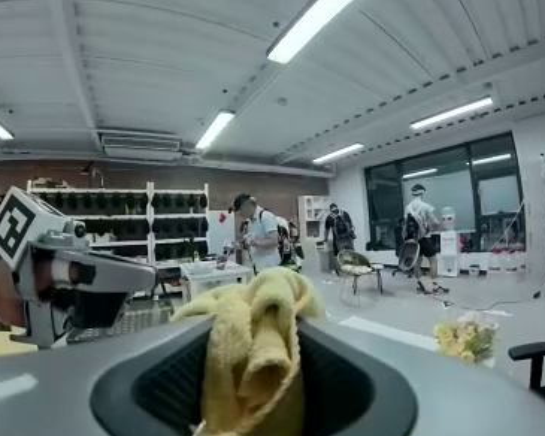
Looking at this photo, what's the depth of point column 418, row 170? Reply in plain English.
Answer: Roughly 4.40 m.
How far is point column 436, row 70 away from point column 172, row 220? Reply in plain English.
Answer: Around 4.36 m.
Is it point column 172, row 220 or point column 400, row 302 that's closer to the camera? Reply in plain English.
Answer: Point column 400, row 302 is nearer.
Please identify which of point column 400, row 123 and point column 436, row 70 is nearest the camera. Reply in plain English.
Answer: Point column 436, row 70 is in front.
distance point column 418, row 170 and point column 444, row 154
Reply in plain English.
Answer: It's about 0.65 m.
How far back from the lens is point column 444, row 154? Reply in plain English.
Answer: Roughly 3.92 m.
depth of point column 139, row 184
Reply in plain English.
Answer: 3.53 m, roughly.
